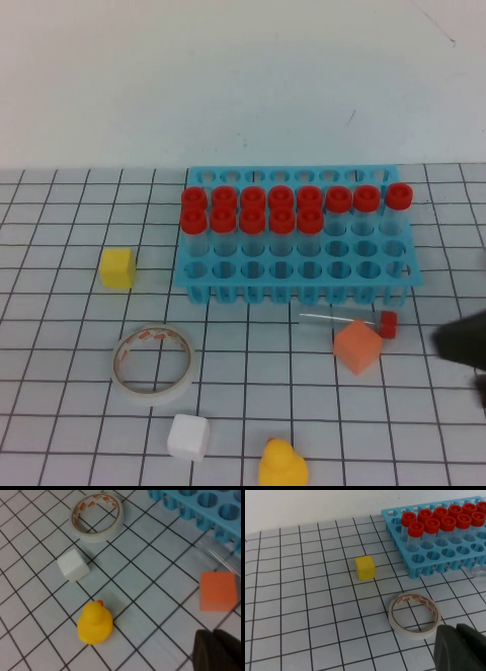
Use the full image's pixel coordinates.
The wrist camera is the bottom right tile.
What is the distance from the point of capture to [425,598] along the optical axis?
1.469 feet

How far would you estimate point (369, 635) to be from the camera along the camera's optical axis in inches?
16.14

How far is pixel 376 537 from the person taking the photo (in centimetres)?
60.0

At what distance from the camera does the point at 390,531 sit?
1.979ft

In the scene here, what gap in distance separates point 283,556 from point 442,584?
0.371 metres

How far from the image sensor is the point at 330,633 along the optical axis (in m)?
0.412

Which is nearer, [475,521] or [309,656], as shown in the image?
[309,656]

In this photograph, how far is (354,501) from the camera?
61.2 centimetres

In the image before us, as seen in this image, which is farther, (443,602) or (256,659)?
(443,602)

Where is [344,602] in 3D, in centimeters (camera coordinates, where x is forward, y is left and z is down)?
(45.9, 4.4, 4.0)

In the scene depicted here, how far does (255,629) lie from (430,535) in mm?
379

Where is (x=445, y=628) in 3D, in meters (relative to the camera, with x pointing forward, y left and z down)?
(0.107, -0.036, 0.021)

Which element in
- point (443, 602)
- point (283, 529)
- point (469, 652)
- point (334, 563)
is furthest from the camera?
point (283, 529)

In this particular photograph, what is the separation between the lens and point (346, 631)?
415mm

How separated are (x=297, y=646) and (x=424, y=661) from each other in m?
0.215

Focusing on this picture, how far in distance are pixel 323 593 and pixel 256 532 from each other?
0.926 ft

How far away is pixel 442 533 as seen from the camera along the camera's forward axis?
480mm
